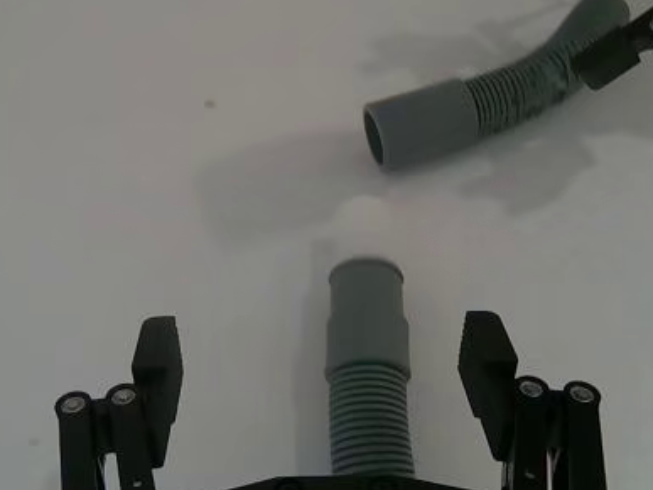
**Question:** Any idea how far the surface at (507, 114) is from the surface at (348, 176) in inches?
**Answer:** The distance is about 2.5 inches.

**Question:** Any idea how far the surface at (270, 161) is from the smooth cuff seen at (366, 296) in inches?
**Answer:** The distance is about 3.1 inches.

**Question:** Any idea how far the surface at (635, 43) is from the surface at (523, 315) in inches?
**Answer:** The distance is about 3.5 inches.

